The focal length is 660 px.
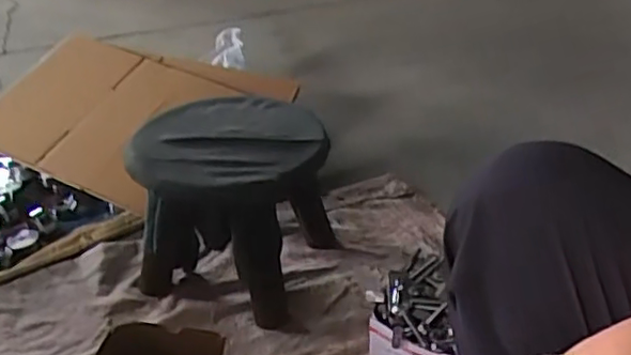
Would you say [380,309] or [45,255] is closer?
[380,309]

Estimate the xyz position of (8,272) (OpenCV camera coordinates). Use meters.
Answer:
(-0.456, 0.140, 0.979)

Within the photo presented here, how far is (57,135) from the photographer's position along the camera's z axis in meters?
1.201

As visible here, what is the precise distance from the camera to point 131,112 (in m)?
1.263

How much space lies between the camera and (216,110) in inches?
37.70

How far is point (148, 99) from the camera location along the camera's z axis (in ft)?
4.214

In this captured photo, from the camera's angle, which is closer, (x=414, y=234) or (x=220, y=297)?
(x=220, y=297)

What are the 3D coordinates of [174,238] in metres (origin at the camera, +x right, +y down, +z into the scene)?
(-0.204, 0.089, 0.956)

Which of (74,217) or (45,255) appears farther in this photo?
(74,217)

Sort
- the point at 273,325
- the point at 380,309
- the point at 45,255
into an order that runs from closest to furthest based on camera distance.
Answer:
the point at 380,309 → the point at 273,325 → the point at 45,255

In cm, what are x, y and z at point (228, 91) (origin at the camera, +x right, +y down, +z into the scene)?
(-17.6, -17.4, 133.4)

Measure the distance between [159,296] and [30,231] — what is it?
279mm

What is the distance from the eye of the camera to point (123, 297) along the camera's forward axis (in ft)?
3.092

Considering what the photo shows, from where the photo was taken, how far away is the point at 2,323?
0.914 meters

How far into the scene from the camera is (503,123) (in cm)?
159.8

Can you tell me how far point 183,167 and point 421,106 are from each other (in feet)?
2.731

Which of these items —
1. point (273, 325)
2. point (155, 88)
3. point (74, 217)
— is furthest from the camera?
point (155, 88)

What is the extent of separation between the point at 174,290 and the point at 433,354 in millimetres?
402

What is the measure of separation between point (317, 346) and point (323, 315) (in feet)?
0.176

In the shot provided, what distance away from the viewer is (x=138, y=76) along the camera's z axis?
129.9 cm

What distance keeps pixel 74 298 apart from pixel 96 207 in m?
0.229

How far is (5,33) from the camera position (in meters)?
2.043

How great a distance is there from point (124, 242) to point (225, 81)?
422mm
